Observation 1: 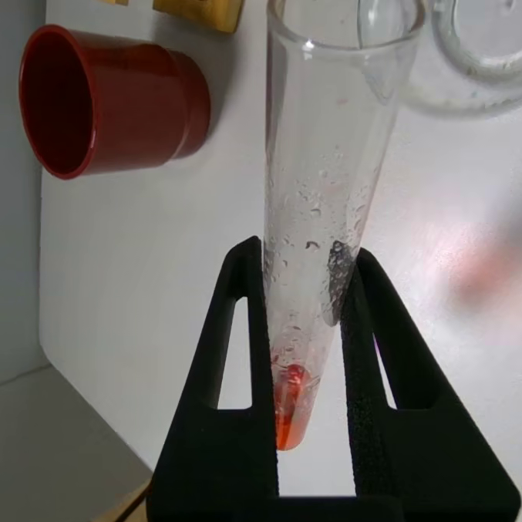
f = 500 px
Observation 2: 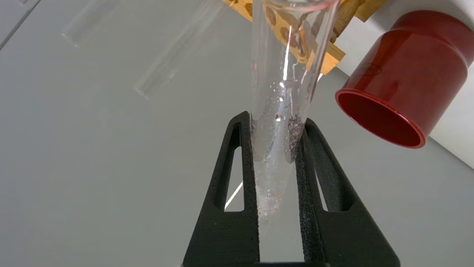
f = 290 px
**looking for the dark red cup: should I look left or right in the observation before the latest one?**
left

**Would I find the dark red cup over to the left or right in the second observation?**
right

